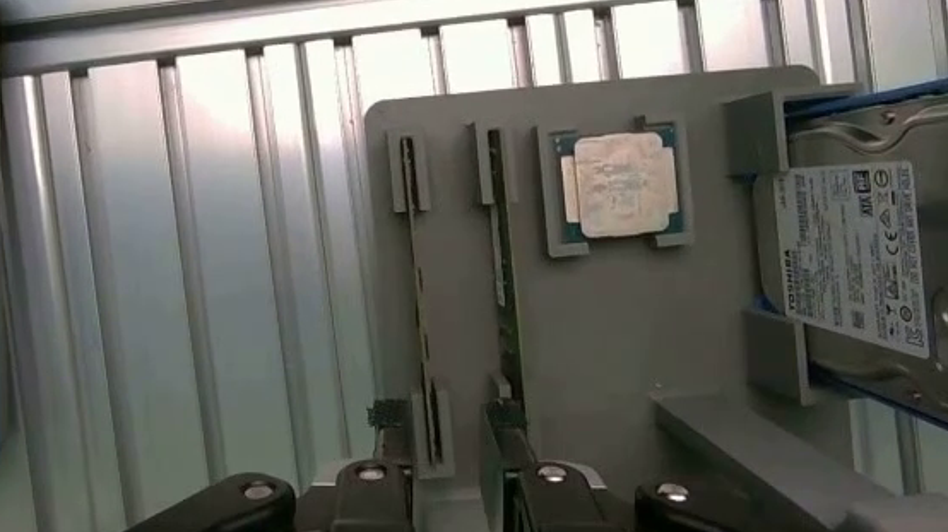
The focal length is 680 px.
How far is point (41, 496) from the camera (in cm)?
30.0
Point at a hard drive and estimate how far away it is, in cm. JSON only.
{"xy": [853, 226], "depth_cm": 23.3}
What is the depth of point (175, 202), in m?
0.30
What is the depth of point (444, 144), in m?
0.30
